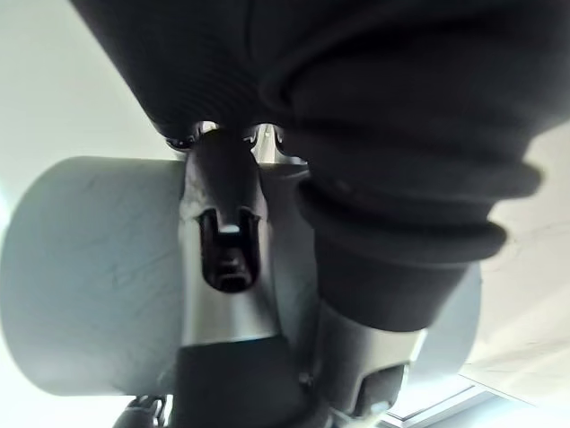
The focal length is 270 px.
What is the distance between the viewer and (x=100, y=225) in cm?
9.0

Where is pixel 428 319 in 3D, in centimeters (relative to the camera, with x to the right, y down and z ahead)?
(3.6, 2.6, 6.5)

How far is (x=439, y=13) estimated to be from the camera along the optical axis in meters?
0.037

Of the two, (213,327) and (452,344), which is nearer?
(213,327)

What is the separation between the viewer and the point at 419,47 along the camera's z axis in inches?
1.55

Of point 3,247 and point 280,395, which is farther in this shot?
point 3,247

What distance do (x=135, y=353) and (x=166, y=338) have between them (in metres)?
0.010

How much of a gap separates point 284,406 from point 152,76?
0.080m

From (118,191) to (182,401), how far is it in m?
0.069

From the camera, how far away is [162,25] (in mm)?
51

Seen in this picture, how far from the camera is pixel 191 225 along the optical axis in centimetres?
7.8

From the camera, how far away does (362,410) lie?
0.077m

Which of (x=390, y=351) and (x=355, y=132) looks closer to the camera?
(x=355, y=132)

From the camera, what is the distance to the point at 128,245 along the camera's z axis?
0.289 feet

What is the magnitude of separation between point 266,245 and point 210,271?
1.7 cm

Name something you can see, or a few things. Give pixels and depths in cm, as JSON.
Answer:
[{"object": "cup", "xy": [87, 278], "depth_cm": 8.5}]

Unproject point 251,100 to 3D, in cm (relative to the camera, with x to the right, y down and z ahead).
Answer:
(-0.8, -2.7, 6.5)

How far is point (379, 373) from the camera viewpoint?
0.072 meters
